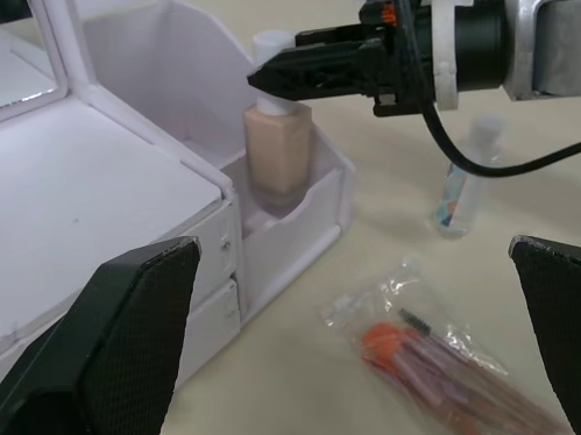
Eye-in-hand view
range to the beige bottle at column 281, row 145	11.4 inches.
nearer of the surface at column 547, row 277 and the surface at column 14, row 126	The surface at column 547, row 277.
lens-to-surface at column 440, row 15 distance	8.2 inches.
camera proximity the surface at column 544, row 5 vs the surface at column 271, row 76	The surface at column 544, row 5.
